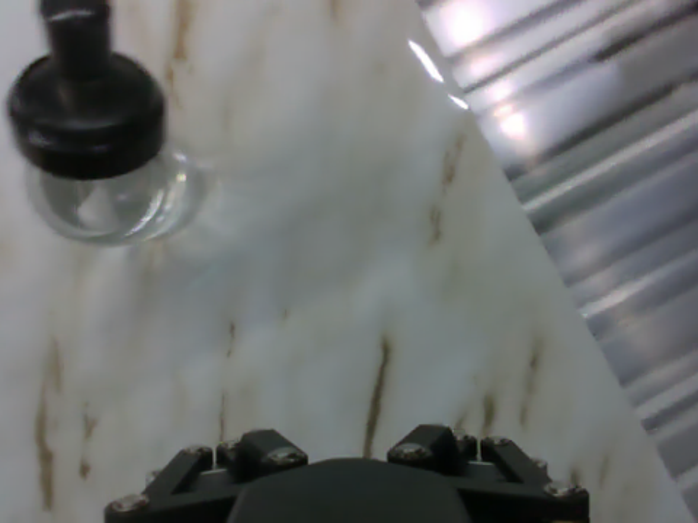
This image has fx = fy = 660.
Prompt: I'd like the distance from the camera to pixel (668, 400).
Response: 17.0 inches.

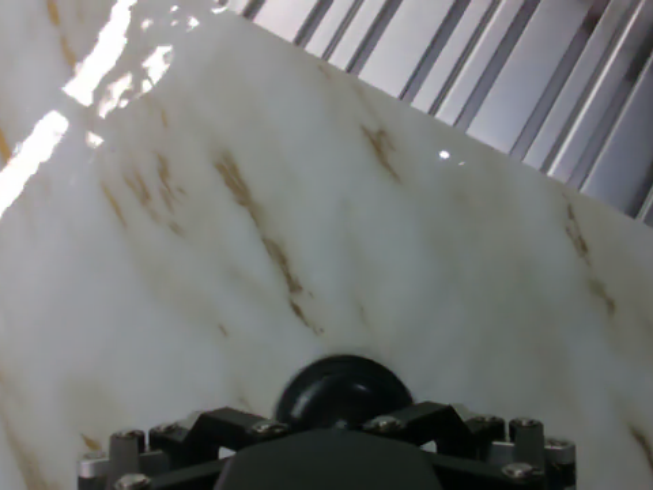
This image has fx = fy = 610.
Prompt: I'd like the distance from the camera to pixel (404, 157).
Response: 15.3 inches.

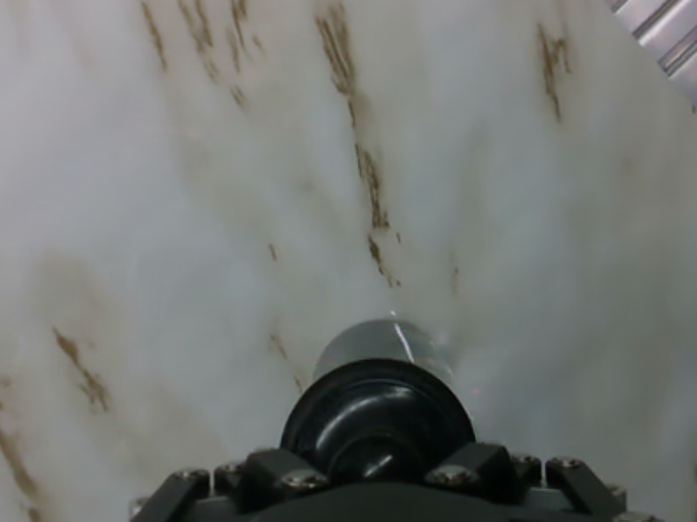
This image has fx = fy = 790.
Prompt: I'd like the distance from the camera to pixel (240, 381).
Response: 14.6 inches.

